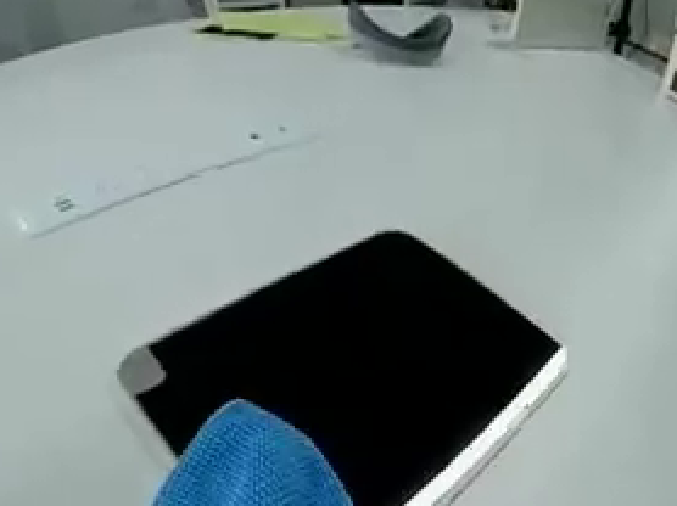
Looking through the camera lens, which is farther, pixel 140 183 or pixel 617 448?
pixel 140 183

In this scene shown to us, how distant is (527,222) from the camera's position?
439 mm

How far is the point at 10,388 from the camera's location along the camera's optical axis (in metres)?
0.236

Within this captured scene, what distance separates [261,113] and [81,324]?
34.5 centimetres

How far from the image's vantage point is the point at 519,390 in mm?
280

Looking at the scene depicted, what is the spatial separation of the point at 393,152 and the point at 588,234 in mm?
204

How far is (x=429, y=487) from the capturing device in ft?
0.735

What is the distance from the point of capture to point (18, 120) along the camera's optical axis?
52.3 centimetres

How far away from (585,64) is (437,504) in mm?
1293

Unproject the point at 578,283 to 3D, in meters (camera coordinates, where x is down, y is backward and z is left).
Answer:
(0.017, -0.380, -0.192)

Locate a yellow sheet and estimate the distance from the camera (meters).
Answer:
(276, 25), 0.913 meters

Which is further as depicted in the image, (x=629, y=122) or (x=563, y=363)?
(x=629, y=122)

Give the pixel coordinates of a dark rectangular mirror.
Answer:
[376, 356]

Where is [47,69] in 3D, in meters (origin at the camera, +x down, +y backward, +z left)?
(-0.315, -0.692, 0.441)

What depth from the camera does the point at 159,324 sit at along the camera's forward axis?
287 mm

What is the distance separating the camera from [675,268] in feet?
1.424

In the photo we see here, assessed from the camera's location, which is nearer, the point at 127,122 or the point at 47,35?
the point at 127,122

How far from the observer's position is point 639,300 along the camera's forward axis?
1.244 ft

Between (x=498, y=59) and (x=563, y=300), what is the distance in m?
0.744

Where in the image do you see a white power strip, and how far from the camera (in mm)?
(157, 181), 416 mm
